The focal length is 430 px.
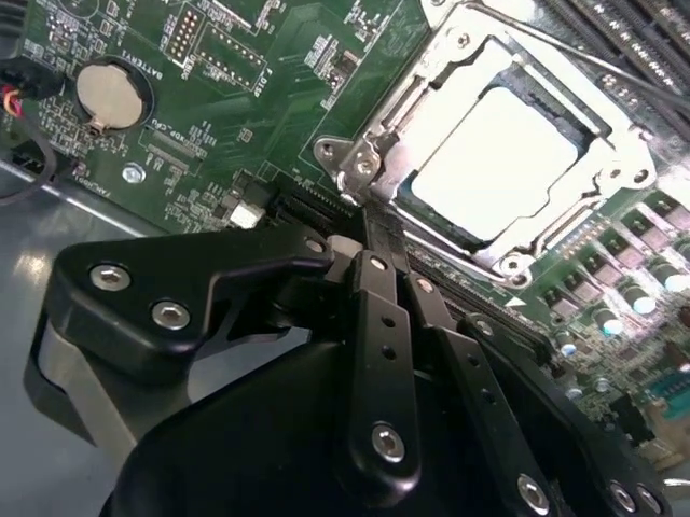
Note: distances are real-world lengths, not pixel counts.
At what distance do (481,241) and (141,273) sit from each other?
0.404 ft

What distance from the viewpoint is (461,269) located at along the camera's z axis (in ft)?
0.569

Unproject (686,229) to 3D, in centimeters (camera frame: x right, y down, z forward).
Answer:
(13.1, -1.0, 16.1)

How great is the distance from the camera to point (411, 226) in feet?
0.525

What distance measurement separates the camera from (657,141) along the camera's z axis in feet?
0.467

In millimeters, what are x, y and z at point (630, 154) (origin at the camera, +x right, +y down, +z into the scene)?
(97, -34, 143)

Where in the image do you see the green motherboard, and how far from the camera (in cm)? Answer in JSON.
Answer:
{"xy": [270, 75], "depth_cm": 13.4}

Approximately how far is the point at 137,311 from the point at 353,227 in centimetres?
9.4

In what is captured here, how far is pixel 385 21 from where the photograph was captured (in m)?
0.125

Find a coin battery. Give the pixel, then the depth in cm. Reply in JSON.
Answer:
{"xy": [109, 96], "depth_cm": 13.3}

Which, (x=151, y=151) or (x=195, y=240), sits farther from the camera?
(x=151, y=151)

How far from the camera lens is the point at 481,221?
0.153m

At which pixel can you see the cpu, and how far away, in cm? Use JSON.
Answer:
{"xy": [495, 161], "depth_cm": 14.0}

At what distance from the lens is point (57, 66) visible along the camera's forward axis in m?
0.134

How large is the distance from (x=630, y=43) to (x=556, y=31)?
0.023 m

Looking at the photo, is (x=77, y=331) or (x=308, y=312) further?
(x=308, y=312)

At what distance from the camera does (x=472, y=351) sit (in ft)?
0.325

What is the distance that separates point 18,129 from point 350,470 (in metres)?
0.158

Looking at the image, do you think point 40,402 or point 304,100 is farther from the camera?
point 304,100

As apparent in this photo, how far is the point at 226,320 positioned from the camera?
0.322 ft
